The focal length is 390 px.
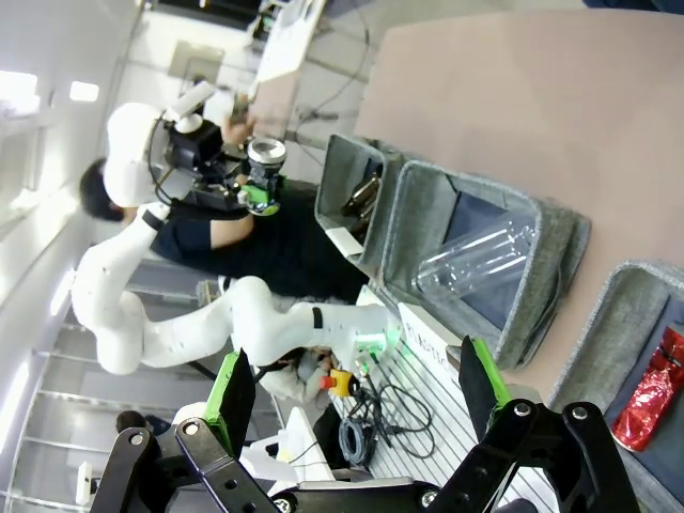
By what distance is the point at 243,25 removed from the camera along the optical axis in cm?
507.7

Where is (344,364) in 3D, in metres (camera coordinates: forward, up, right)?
(1.005, -0.265, 0.005)

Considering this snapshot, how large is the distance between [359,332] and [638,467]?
0.741 metres

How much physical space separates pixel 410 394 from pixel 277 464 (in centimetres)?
60.4

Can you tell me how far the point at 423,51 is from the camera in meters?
0.763

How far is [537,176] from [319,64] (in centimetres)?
236.2

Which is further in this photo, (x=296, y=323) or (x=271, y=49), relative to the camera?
(x=271, y=49)

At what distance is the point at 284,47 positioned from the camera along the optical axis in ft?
6.454

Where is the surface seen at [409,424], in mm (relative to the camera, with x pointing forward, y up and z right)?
(866, -382, 161)

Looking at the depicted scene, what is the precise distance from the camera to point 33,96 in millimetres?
2251

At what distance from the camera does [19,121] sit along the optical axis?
2.137 meters

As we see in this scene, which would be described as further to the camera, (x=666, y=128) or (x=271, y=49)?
(x=271, y=49)

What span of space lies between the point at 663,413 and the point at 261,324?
82.6 cm

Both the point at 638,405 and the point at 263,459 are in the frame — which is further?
the point at 263,459

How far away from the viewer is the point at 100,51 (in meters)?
3.463

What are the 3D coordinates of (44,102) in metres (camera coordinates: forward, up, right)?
(2.484, 1.436, -2.635)

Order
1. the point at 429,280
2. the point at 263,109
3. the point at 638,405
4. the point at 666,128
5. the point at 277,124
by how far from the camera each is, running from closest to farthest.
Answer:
the point at 638,405 → the point at 666,128 → the point at 429,280 → the point at 277,124 → the point at 263,109

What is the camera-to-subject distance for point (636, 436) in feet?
0.884

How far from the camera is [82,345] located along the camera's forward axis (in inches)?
144.39

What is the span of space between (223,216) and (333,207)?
44.2cm

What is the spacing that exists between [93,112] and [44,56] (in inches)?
71.39

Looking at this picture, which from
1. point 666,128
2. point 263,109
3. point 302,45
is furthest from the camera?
point 263,109

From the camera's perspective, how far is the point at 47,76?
2393mm
